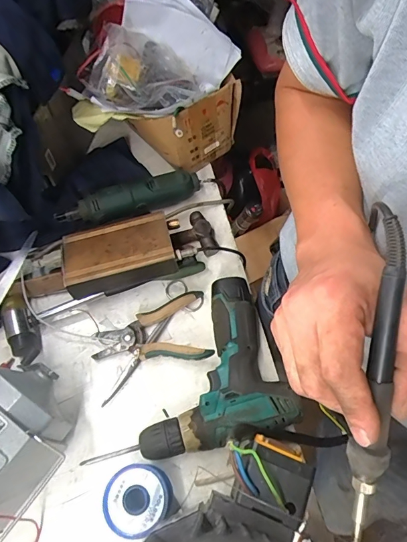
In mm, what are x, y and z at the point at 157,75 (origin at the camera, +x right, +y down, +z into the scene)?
(-63, -269, 527)

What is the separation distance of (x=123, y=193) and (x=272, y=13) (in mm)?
1561

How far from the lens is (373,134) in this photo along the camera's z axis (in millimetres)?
258

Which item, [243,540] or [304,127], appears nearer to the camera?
[243,540]

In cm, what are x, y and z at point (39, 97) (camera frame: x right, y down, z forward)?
(-18.8, -19.9, 43.9)

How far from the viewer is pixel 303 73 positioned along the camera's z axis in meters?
0.32

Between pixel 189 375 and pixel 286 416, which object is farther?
pixel 189 375

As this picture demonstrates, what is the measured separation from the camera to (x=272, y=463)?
317mm

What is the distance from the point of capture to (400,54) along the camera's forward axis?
8.48 inches

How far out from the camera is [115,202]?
1.868 feet

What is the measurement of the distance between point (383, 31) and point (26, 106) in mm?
373

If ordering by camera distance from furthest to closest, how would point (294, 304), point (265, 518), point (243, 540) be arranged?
1. point (265, 518)
2. point (243, 540)
3. point (294, 304)

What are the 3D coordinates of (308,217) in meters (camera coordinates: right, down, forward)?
(0.084, -0.043, 0.305)

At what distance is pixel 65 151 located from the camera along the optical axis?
60.6cm

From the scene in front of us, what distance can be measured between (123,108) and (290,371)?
454 millimetres

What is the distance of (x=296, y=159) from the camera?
0.35 m

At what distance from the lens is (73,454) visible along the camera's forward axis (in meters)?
0.45

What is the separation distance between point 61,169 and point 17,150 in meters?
0.13

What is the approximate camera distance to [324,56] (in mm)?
304

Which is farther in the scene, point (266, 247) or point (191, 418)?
point (266, 247)

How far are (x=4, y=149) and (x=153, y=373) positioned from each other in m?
0.33

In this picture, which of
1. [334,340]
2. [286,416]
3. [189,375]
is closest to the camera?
[334,340]

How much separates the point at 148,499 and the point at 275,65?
181.6 cm
